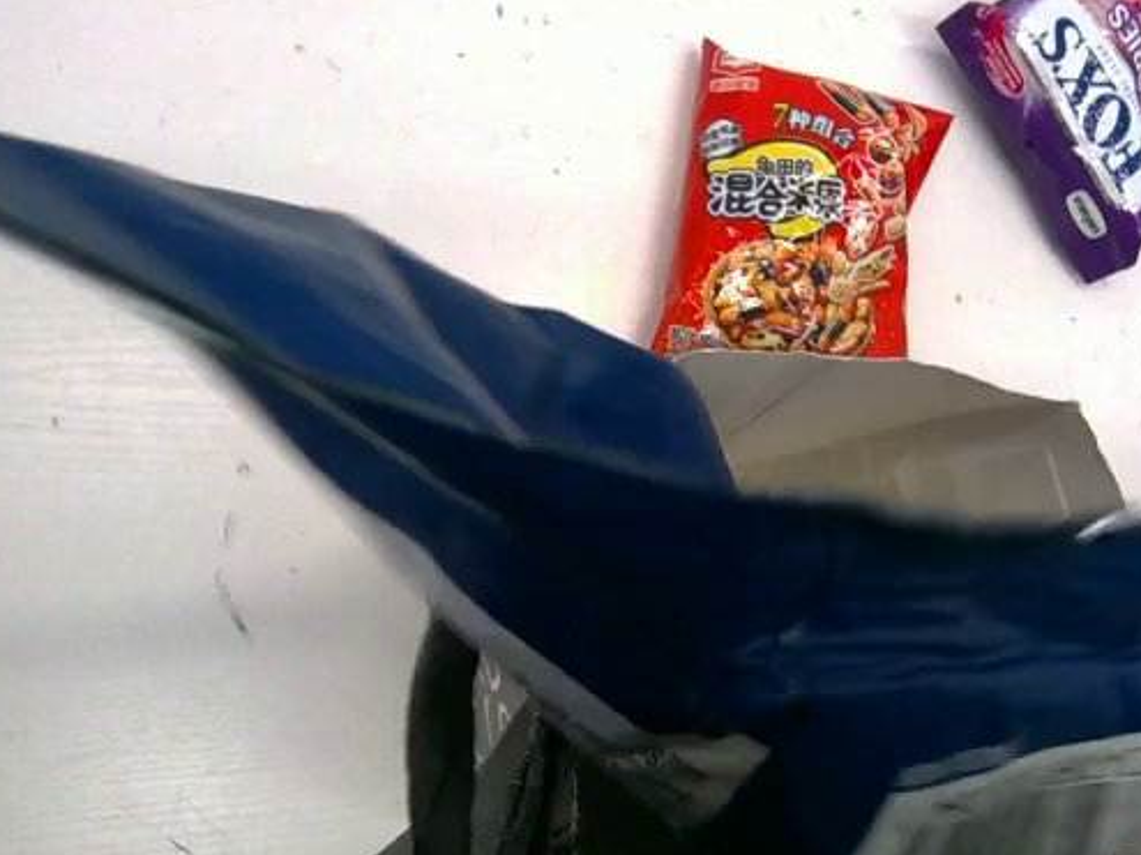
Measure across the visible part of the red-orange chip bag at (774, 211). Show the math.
Physical span ≈ 9.1 cm
Opposite edges: (685, 196), (905, 233)
Span in the image = √((905 − 685)² + (233 − 196)²) = 223 px
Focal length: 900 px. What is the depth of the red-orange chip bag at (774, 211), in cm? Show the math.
Distance = focal length × physical span / span in the image = 900 × 9.1 / 223 = 36.7 cm
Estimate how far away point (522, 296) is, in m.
0.347
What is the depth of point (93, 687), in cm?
30.6
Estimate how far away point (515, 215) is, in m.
0.346
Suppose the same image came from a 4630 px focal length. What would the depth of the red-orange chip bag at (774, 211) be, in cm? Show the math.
Distance = focal length × physical span / span in the image = 4630 × 9.1 / 223 = 188.9 cm
